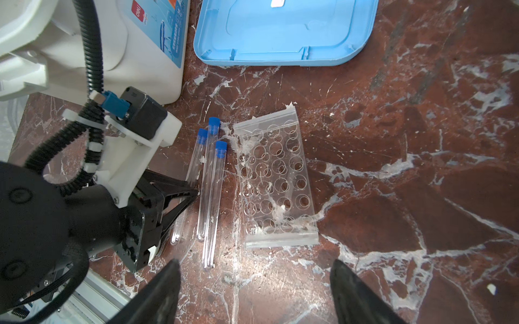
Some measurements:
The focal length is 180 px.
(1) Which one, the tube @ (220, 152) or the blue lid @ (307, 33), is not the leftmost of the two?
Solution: the blue lid
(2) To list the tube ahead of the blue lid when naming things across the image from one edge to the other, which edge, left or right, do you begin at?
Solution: left
